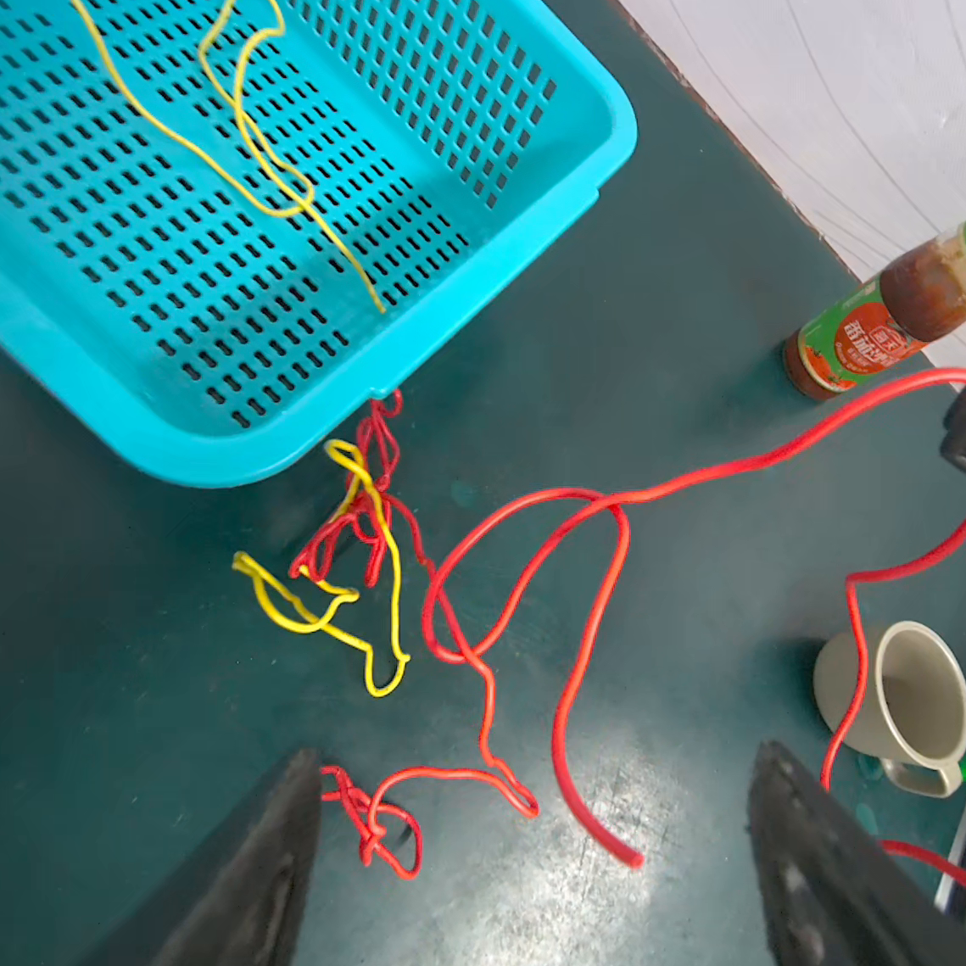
Direction to move the gripper sideways, away from the beige mug seen at (918,760): left.
For the teal basket seen at (189,315) versus the beige mug seen at (918,760) in the camera frame, the vertical direction is up.
Centring the teal basket seen at (189,315) horizontally in the photo means moving it to the right.
